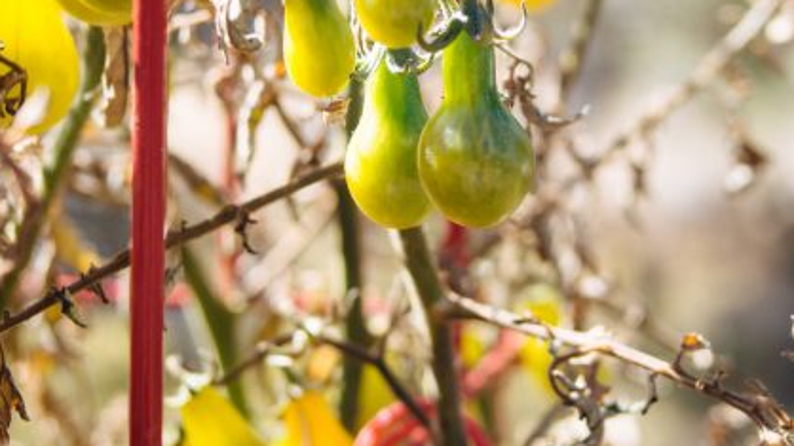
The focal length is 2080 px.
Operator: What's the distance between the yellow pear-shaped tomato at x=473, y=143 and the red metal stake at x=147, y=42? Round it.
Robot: 7 cm
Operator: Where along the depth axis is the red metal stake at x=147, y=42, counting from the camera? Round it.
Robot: 42 cm
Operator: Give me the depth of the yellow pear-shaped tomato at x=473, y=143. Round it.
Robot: 45 cm
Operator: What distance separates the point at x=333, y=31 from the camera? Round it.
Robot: 45 cm
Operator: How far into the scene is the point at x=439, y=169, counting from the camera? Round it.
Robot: 45 cm
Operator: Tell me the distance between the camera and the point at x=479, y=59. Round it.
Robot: 46 cm
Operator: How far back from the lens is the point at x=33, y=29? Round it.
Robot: 50 cm
